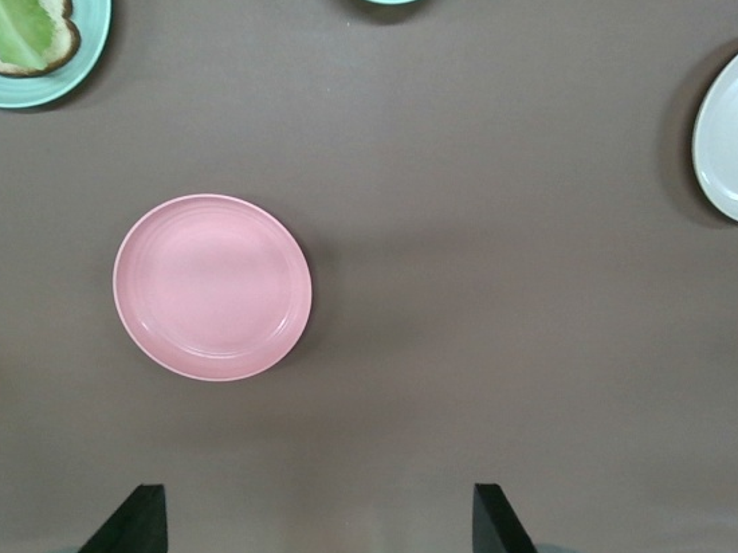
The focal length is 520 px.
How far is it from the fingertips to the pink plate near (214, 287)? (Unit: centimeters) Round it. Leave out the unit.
42
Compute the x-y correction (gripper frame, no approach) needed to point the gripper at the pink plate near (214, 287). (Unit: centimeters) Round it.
left 14, up 4
